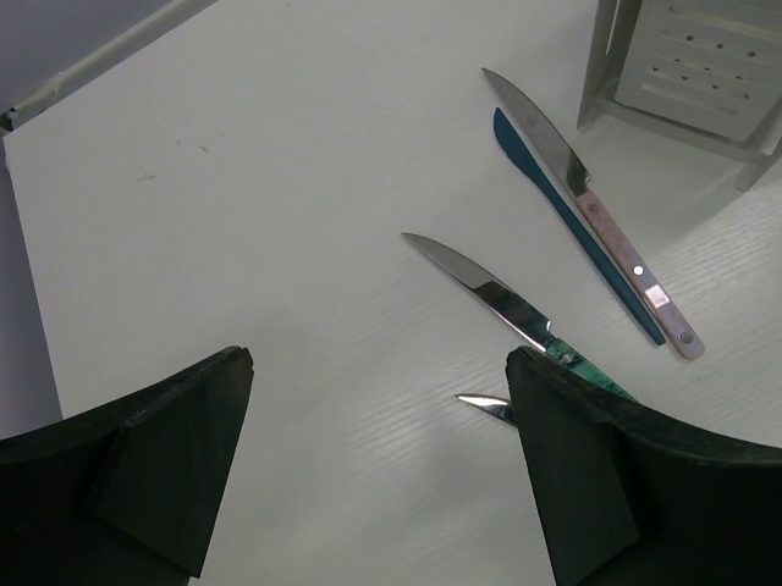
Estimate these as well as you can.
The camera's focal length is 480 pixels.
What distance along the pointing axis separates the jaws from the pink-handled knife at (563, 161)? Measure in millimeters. 182 mm forward.
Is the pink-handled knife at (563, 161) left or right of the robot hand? For the pink-handled knife at (563, 161), it's right.
